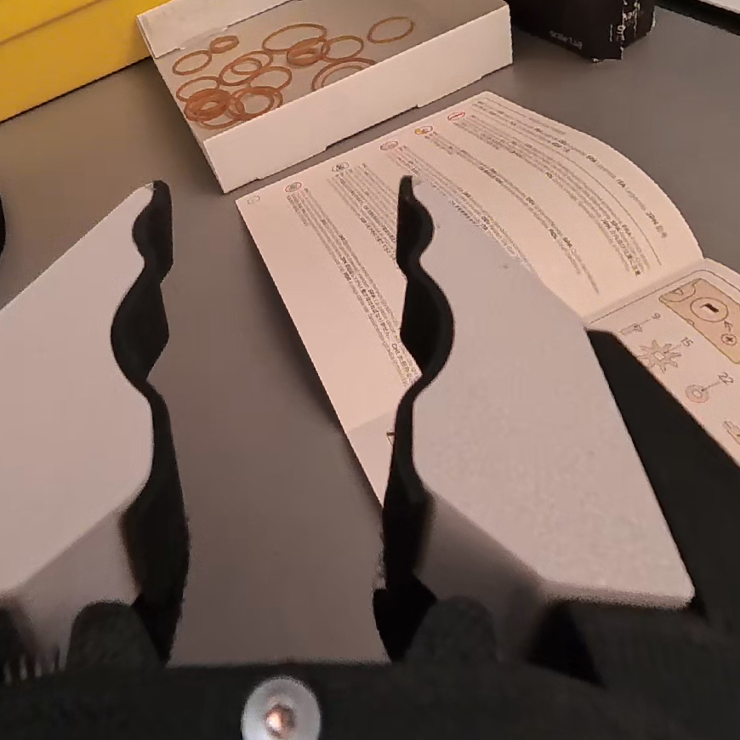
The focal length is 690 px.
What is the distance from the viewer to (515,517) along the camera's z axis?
0.246 feet

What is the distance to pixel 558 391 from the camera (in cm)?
8.9

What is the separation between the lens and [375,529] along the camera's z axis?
21.9cm

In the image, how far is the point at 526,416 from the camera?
8.5cm

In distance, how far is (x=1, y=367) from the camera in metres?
0.084

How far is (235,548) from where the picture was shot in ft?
0.733

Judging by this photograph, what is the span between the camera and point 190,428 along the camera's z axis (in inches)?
9.94

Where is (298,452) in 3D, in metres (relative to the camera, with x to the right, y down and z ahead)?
(-0.026, 0.026, 0.238)

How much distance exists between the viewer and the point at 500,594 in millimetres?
73

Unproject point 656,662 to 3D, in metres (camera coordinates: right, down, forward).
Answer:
(0.023, 0.023, 0.066)

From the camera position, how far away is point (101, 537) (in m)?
0.069
